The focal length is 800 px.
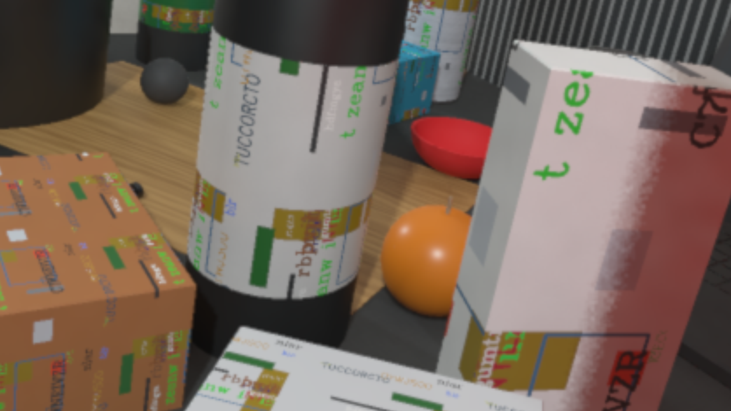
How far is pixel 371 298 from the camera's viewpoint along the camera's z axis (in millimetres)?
481

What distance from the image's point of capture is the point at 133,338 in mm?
345

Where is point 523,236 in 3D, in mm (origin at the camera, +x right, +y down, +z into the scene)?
(61, 12, 307)

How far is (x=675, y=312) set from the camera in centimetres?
34.1

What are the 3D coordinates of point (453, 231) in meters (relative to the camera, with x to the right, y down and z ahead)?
(0.049, 0.014, 0.444)

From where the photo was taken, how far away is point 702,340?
1.546 feet

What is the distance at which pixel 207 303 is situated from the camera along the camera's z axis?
40.1 centimetres

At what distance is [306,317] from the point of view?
1.311 ft

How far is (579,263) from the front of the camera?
31.9 cm

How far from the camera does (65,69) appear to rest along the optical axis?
62.2 cm

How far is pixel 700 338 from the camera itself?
0.473 m

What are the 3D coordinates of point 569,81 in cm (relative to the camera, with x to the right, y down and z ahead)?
(7.4, -4.5, 28.1)
